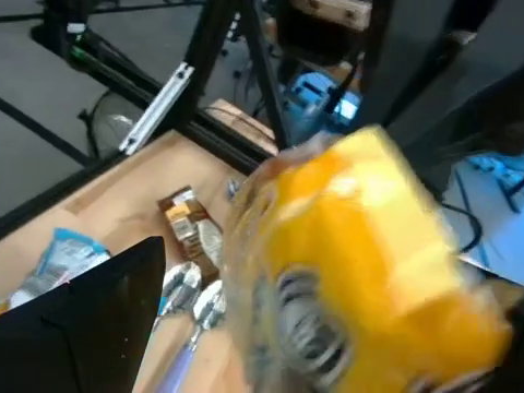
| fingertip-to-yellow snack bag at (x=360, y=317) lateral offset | 0.3 inches to the right. |
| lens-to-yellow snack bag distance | 2.1 inches. |
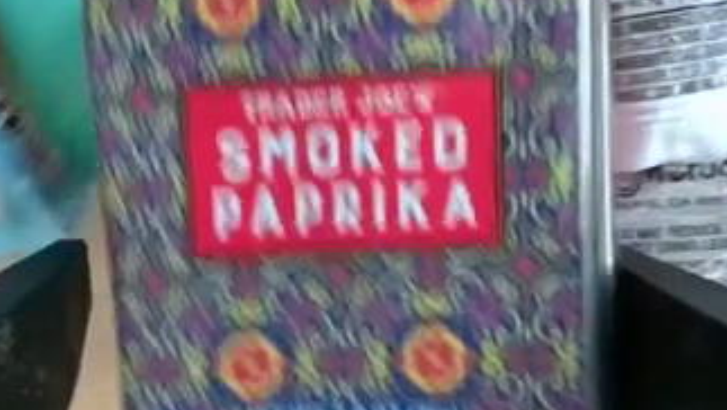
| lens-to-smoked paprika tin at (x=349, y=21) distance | 3.2 inches. |
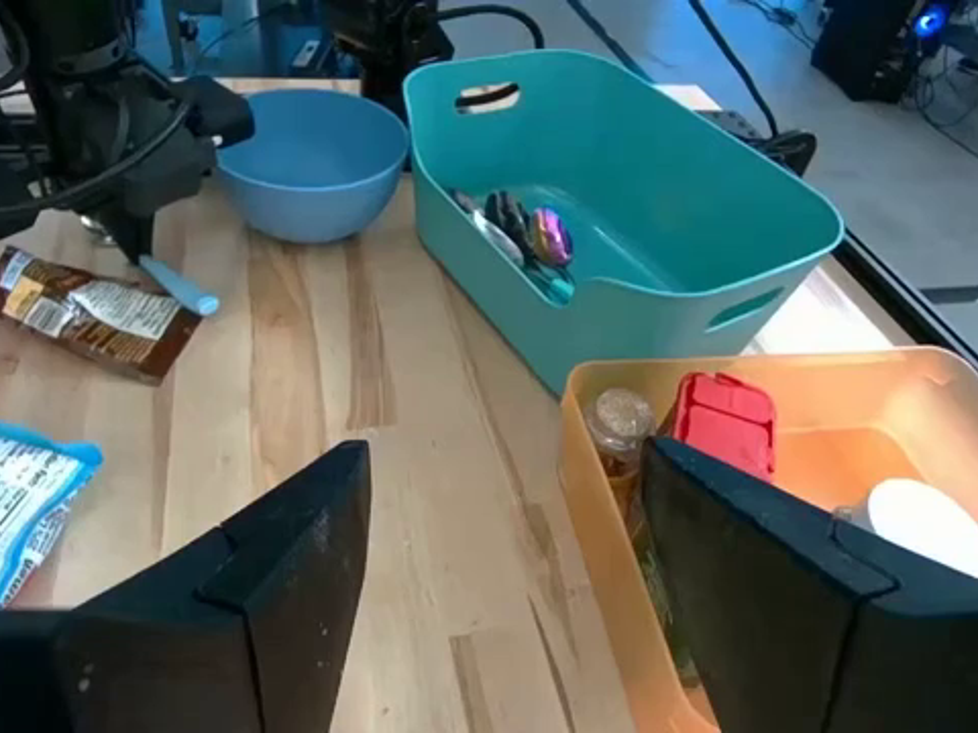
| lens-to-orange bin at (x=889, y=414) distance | 16.8 inches. |
